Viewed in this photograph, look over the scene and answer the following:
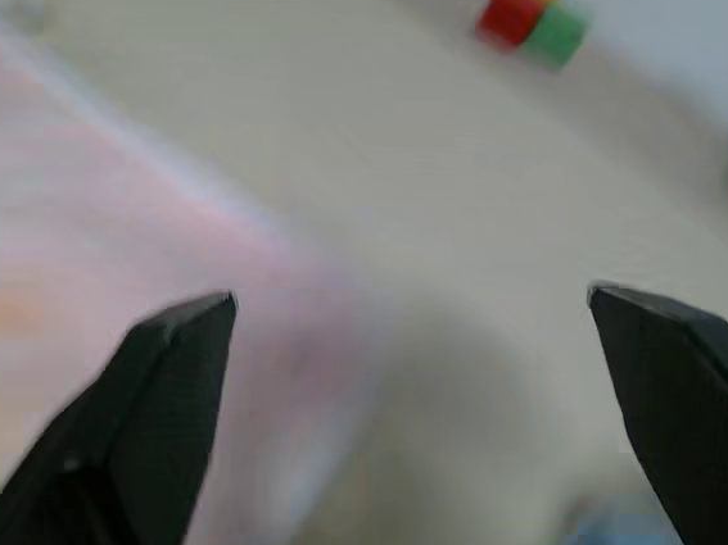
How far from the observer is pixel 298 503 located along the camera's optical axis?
0.435 feet

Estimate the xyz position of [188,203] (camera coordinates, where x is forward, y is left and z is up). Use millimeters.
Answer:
(195, 68, 27)

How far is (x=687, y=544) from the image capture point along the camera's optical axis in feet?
0.231

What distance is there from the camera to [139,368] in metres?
0.066

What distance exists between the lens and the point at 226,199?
205mm

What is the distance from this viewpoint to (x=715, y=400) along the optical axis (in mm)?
65

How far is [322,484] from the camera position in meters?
0.138

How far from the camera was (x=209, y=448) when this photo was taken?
0.085m

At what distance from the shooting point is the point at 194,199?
0.198 meters

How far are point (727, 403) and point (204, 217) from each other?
0.172m

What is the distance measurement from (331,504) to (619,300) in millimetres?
91

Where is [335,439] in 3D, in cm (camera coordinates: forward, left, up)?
(14.7, 0.8, -4.9)

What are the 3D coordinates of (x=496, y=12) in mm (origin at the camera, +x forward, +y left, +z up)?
(413, -109, 215)

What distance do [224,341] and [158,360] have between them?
29mm

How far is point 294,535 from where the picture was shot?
0.127m

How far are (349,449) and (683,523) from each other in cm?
9.2
